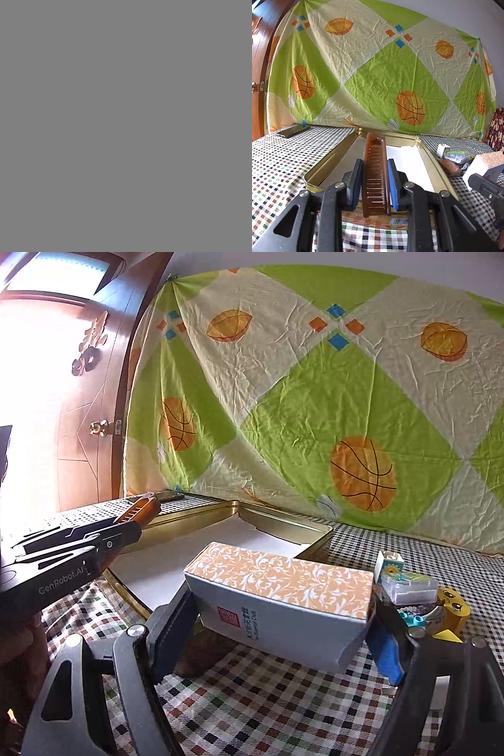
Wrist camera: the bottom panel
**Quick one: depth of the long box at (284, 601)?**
approximately 7.8 cm

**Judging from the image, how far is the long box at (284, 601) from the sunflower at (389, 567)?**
approximately 25.0 cm

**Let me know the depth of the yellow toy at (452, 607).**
approximately 16.5 cm

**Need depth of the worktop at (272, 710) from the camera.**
approximately 11.0 cm

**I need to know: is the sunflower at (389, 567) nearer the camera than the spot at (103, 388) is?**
yes

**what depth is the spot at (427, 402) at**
approximately 37.9 cm

